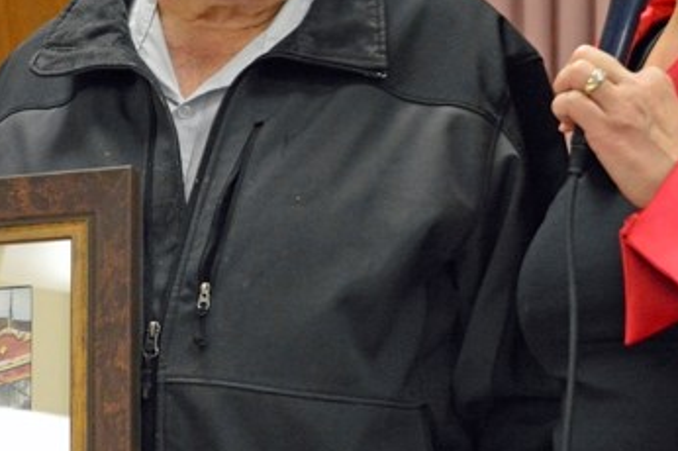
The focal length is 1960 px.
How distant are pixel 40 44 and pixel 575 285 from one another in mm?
686

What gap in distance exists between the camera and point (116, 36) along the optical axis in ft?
6.67

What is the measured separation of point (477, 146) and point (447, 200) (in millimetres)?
80

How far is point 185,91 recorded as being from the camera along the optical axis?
6.66ft

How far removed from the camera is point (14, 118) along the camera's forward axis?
2083 mm

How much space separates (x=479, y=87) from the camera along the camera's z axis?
1.95 meters

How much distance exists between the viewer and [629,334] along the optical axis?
1.70m

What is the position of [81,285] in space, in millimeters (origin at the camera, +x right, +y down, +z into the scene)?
(-236, 55, 1784)

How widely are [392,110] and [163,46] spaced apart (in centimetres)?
28

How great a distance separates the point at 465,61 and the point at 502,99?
0.17ft

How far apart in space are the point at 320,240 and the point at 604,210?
0.27 metres

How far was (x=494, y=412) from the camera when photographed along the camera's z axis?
1.91 m

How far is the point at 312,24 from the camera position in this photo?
1984 mm

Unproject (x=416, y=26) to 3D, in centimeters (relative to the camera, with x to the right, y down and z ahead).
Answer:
(8, -20, 200)

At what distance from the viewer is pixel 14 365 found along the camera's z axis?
5.90 ft

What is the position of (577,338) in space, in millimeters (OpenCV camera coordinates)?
(208, 98, 1739)

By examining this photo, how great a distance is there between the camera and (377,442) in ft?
6.00

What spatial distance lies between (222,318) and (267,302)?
0.15ft
